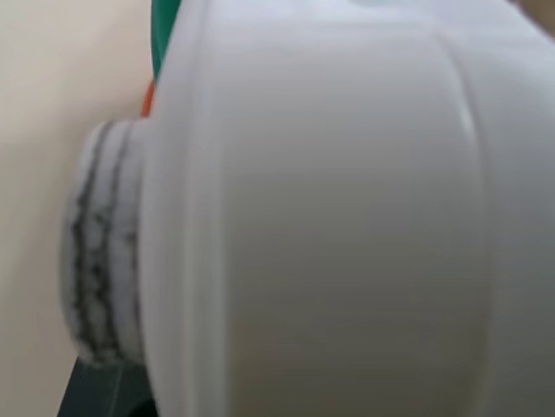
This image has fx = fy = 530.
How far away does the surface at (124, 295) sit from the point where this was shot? ~5.0 centimetres.
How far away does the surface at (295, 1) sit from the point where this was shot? ~6.5 centimetres.
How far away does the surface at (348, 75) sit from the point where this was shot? ~5.8 centimetres.
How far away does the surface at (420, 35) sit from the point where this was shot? ~6.2 centimetres.
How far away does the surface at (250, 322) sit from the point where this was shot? ~5.1 centimetres.
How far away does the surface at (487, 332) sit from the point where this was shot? ~5.3 centimetres.
